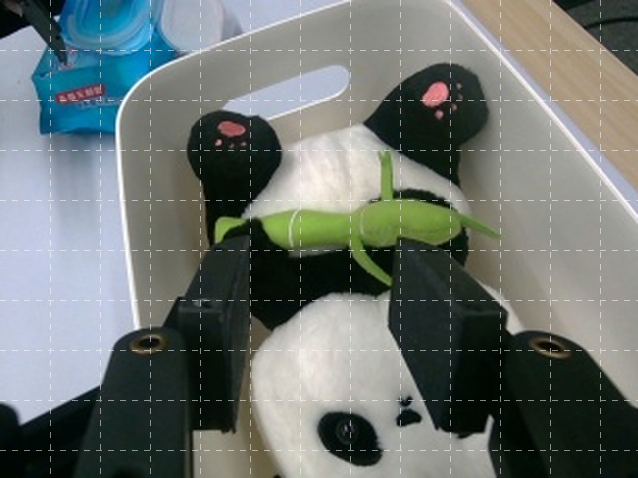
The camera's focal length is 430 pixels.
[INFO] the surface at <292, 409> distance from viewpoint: 19.0 cm
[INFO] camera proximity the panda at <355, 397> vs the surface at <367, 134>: the panda at <355, 397>
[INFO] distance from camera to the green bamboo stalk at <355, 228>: 18.8 cm
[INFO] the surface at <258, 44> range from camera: 23.4 cm
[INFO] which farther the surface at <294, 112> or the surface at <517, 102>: the surface at <294, 112>
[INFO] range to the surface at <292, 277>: 21.0 cm
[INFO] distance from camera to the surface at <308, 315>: 19.8 cm
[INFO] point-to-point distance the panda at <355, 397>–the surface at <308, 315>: 4.1 cm
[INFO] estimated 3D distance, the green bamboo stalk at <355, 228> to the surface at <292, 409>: 8.4 cm
